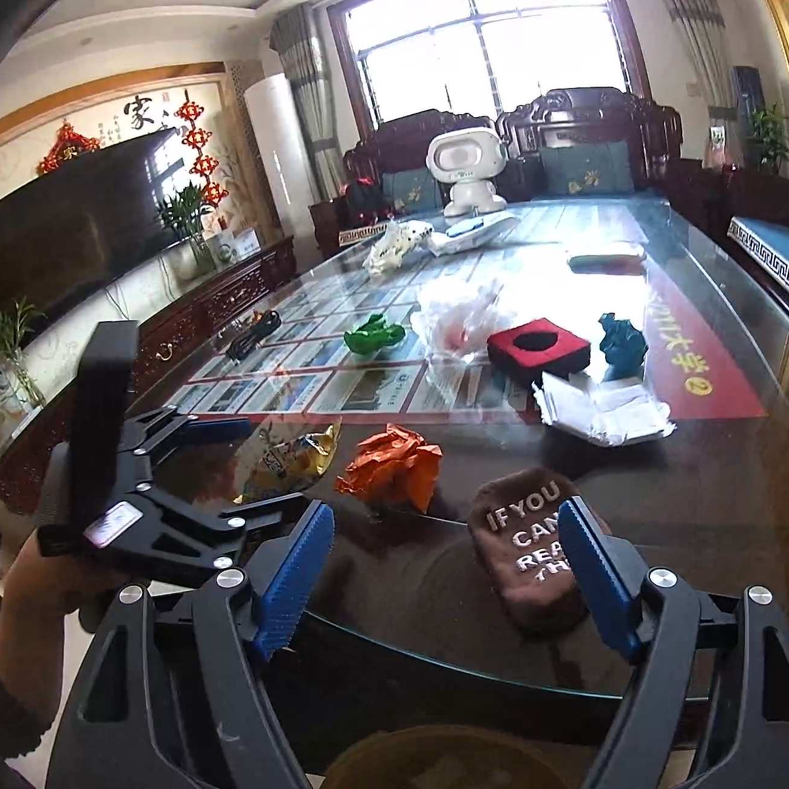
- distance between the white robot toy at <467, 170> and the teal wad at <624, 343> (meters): 1.019
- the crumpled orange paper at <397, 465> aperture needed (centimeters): 5.1
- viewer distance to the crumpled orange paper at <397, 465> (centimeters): 20.2
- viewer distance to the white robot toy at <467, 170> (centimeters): 100.7
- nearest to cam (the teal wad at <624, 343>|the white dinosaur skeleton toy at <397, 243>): teal wad
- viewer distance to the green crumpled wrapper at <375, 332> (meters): 0.372
